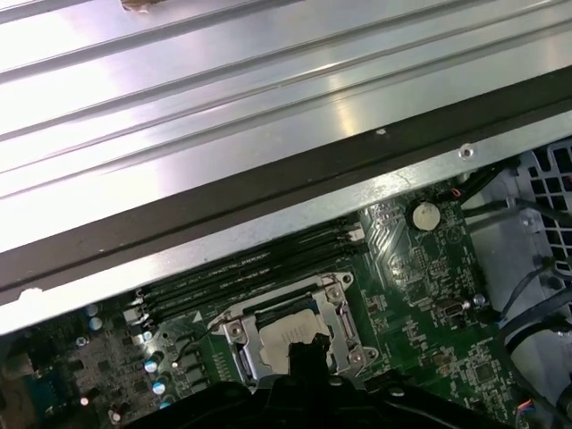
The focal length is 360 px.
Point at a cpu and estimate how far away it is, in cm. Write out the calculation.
Pixel: (287, 332)
Opposite edges: (261, 361), (314, 314)
Size in the image = √((314 - 261)² + (361 - 314)²) = 71 px
Physical size ≈ 4.6 cm
Depth = focal length · physical size / size in the image = 360 · 4.6 / 71 = 23.3 cm
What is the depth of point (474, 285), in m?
0.26
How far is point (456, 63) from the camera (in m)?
0.27
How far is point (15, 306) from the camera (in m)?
0.08
